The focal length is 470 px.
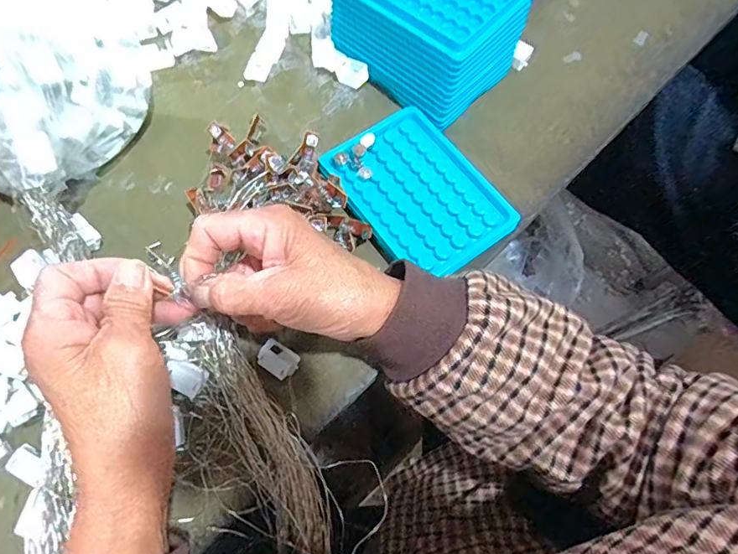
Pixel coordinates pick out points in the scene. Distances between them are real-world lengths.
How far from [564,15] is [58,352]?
50.7 centimetres

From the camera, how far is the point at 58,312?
0.714 feet

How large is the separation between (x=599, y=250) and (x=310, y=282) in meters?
1.068

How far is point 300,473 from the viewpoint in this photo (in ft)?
0.942

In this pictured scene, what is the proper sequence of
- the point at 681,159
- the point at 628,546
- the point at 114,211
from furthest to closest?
the point at 681,159
the point at 114,211
the point at 628,546

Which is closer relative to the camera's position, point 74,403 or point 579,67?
point 74,403

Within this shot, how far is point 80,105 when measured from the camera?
13.36 inches

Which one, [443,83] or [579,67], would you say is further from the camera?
[579,67]

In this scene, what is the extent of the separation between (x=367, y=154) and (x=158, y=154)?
176 millimetres

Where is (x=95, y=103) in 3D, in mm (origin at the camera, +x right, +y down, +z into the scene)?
(-204, -128, 349)

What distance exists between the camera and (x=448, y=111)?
39.1cm

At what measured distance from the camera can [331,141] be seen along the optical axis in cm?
40.6

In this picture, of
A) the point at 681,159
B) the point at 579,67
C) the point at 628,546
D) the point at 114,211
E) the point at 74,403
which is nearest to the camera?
the point at 74,403

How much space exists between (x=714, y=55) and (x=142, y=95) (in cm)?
62.1

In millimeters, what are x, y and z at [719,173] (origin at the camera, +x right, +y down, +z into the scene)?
(389, -113, 563)

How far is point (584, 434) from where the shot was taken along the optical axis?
0.299 m

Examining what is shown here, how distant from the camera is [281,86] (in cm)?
42.3

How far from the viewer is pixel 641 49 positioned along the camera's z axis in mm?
460

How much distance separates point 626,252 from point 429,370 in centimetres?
104.7

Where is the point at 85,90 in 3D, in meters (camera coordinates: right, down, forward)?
(-0.208, -0.135, 0.343)

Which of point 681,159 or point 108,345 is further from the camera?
point 681,159

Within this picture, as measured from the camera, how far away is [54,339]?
0.211 meters

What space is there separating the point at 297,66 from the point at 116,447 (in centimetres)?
35.2
